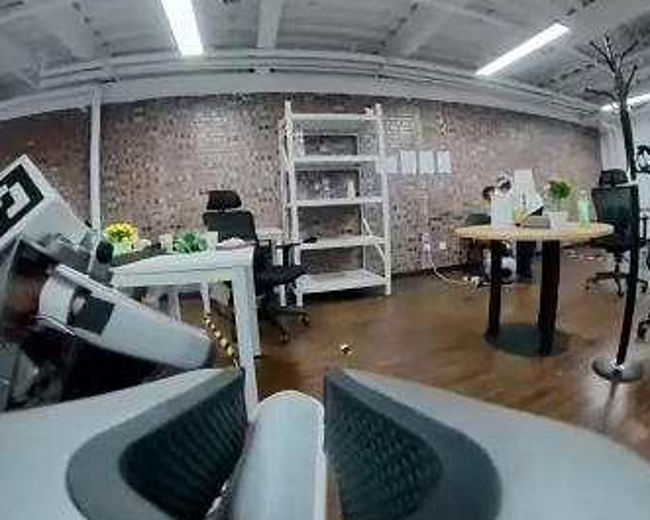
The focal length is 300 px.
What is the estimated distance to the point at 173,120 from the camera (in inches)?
112.85

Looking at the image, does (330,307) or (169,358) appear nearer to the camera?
(169,358)

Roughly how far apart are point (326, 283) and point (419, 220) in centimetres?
159.5

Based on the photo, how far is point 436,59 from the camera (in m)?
3.497

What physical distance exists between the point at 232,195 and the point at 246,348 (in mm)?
1886

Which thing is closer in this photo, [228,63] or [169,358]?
[169,358]

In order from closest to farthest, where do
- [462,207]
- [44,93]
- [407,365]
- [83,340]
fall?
[83,340] < [407,365] < [44,93] < [462,207]

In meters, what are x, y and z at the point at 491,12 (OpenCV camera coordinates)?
(1.929, -2.603, 2.407)

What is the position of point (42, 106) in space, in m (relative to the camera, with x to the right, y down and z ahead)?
(-3.389, -1.783, 2.317)

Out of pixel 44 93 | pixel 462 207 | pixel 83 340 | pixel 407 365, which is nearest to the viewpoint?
pixel 83 340

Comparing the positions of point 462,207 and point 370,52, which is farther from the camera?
point 462,207

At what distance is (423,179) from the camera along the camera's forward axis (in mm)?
3774

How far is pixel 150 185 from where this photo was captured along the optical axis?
290.7cm

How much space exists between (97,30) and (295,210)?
2.875m

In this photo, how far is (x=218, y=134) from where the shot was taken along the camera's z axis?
3.031m

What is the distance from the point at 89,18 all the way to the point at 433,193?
4.489 metres

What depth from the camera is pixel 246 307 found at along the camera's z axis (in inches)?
42.63

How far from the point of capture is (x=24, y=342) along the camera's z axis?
0.444 ft

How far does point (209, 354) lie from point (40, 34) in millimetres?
3892

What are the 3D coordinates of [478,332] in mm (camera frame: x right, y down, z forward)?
(1116, 541, 2075)

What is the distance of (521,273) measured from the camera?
321.5 cm

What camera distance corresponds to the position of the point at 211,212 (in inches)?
95.19

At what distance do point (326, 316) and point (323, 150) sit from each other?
1948 millimetres
